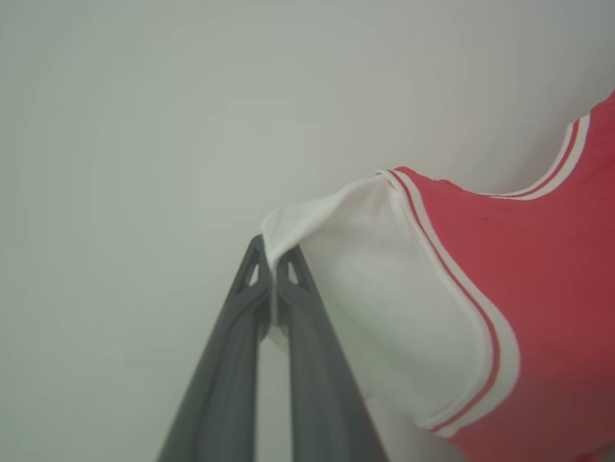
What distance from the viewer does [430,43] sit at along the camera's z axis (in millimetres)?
246

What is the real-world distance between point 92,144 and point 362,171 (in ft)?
0.688

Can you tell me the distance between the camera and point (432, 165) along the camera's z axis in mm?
278

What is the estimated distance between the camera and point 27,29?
189mm

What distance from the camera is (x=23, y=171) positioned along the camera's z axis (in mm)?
212

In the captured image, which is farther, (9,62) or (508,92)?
(508,92)

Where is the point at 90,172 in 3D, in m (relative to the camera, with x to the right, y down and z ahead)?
(-0.164, -0.044, 0.223)

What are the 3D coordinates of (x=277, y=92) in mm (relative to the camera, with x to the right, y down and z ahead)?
(-23, -106, 234)

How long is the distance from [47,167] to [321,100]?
0.699ft

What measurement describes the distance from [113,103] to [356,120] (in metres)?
0.184

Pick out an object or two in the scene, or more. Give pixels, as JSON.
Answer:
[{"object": "sleeve", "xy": [379, 289]}]

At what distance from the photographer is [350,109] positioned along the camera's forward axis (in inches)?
9.79

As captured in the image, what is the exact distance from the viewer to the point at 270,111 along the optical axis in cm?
23.7

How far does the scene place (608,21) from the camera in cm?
26.9

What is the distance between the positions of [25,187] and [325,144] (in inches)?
9.15

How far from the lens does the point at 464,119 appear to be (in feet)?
0.907

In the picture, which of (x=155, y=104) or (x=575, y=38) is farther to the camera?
(x=575, y=38)

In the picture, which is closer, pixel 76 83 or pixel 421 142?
pixel 76 83
